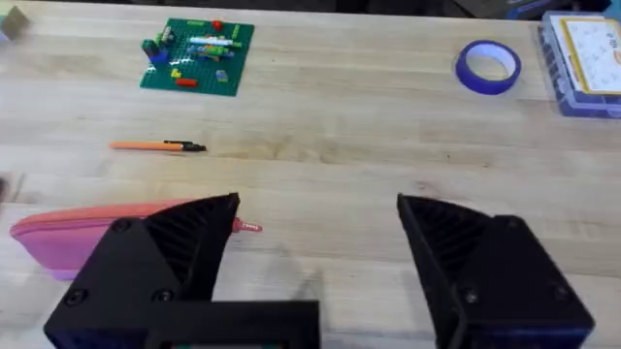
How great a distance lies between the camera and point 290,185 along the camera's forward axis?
19.96 inches

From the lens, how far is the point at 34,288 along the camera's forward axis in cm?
44.7

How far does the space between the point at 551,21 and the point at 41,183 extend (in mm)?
840

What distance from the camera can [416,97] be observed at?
573 mm

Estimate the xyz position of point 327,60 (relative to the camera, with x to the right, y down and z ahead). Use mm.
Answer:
(22, -187, 609)

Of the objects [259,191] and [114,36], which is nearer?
[259,191]

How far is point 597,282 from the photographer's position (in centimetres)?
44.5

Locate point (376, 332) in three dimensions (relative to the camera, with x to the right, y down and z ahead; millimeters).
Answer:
(74, 195, 424)

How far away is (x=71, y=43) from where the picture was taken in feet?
2.07

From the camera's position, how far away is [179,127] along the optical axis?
552 mm

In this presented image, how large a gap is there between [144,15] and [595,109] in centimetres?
77.6

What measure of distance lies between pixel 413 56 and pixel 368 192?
26.9 centimetres

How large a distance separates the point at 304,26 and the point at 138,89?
1.004ft

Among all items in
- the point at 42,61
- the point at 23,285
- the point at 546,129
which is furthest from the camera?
the point at 42,61

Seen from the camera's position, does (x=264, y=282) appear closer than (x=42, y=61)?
Yes

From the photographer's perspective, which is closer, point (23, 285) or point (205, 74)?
point (23, 285)

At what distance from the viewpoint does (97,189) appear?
0.51 metres

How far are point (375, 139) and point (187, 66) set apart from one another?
0.34m

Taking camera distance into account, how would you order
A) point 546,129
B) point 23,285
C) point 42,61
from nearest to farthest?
point 23,285, point 546,129, point 42,61

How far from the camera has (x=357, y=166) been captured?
519 mm

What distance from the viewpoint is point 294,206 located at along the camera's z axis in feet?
1.62

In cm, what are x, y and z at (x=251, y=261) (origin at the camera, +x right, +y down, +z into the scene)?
(-8.2, 11.9, 46.1)

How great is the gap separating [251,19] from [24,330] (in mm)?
571
